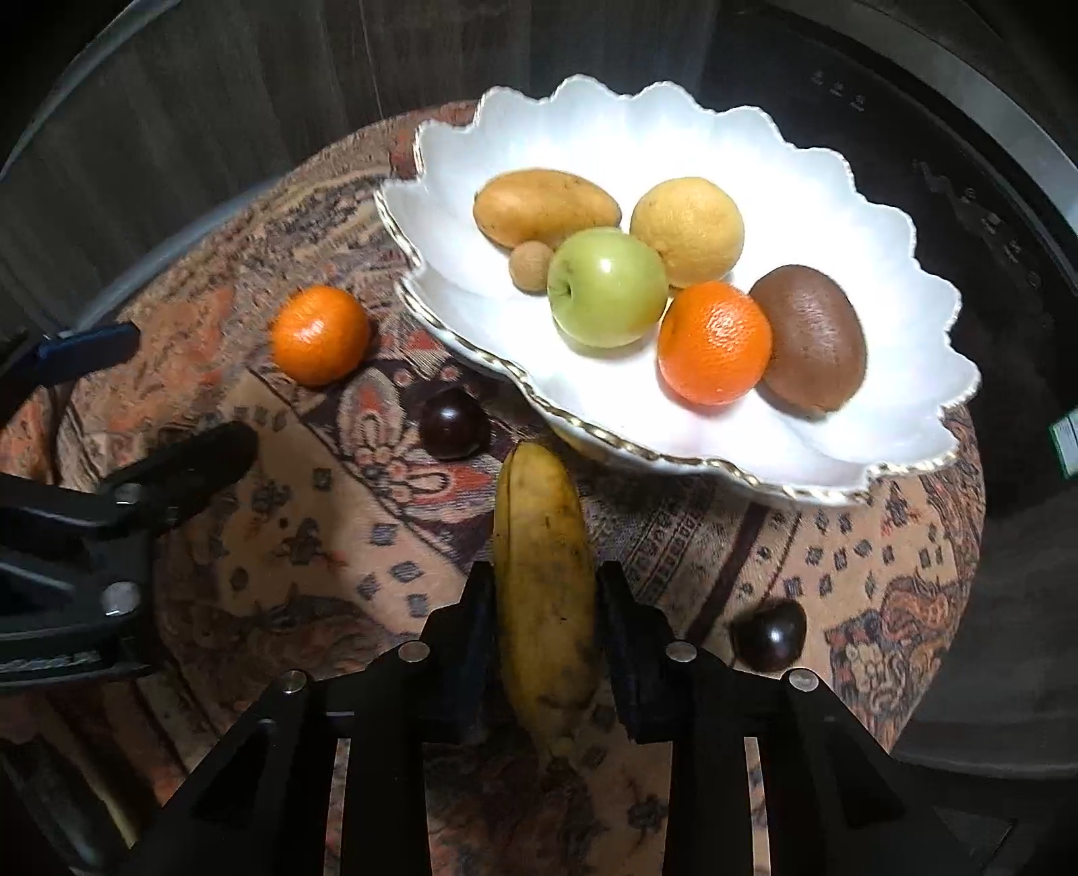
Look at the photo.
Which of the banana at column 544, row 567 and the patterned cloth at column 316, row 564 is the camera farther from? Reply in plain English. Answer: The patterned cloth is more distant.
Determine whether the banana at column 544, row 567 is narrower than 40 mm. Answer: yep
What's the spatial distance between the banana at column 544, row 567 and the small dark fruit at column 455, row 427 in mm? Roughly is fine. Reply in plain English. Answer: 63 mm
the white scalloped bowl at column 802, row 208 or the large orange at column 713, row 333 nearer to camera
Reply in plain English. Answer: The large orange, it seems.
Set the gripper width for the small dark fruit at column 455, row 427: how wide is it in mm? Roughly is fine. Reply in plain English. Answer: It's about 25 mm across.
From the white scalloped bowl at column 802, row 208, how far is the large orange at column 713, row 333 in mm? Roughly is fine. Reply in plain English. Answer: They're about 167 mm apart.
